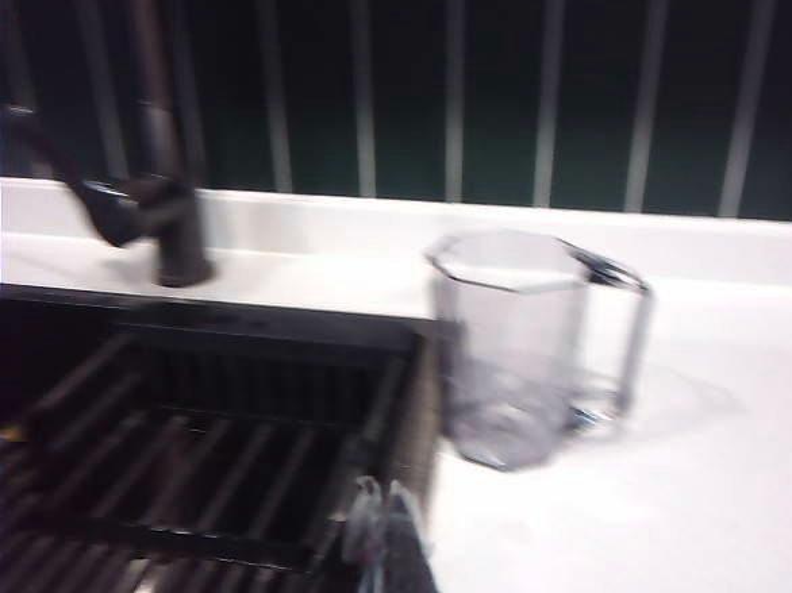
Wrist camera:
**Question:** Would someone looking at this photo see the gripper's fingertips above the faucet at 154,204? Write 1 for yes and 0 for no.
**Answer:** 0.

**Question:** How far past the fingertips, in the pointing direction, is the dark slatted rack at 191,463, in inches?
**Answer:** Close to 8.2 in.

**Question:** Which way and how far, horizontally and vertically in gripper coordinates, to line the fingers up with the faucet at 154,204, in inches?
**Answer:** Shift 8.1 in to the left and 4.5 in down.

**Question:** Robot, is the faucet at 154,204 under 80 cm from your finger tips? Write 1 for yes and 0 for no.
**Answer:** 1

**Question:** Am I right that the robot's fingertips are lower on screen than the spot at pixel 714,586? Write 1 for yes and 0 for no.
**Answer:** 0.

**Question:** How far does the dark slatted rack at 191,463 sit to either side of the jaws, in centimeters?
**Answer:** Just about 15.7 cm to the left.

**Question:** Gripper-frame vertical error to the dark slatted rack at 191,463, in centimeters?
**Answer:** You'd move 23.6 cm down.

